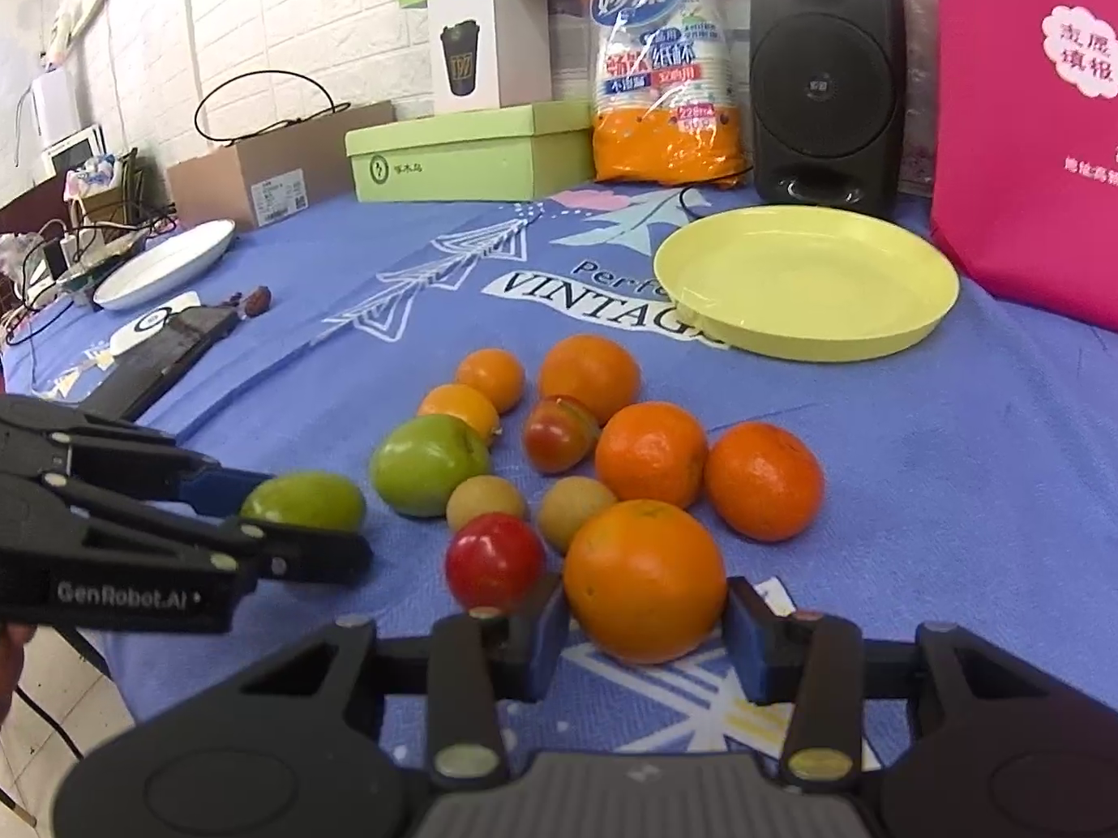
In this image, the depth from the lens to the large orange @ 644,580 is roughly 12.5 cm.
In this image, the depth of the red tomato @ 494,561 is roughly 16.5 cm.
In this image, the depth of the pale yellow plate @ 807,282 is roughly 35.7 cm.
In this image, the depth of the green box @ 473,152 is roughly 52.7 cm.
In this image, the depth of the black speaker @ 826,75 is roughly 38.6 cm.
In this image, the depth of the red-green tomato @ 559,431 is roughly 22.7 cm.
